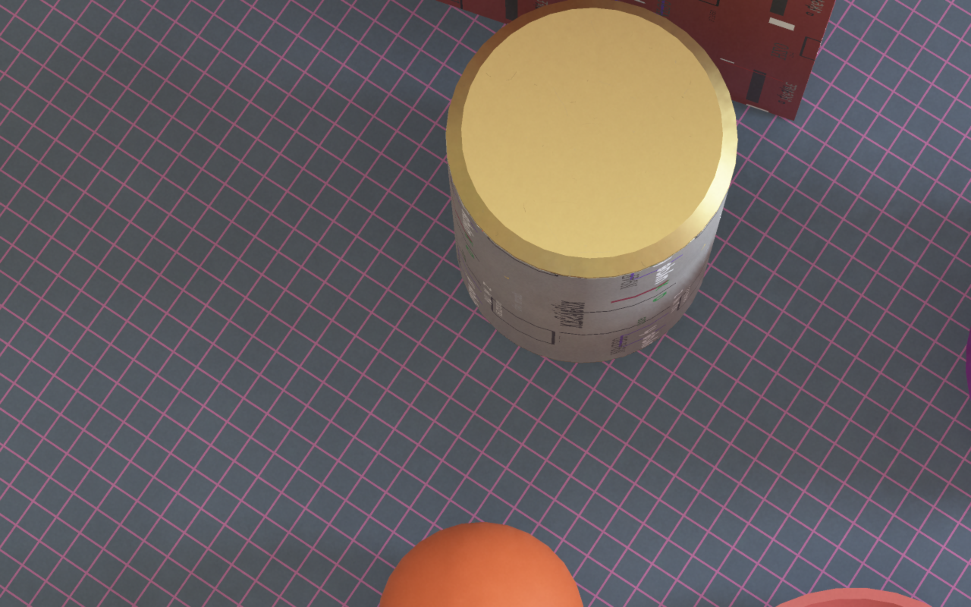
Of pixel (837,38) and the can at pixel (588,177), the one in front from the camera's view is the can at pixel (588,177).
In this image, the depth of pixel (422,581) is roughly 0.678 metres.
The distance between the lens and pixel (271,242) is 0.753 metres.
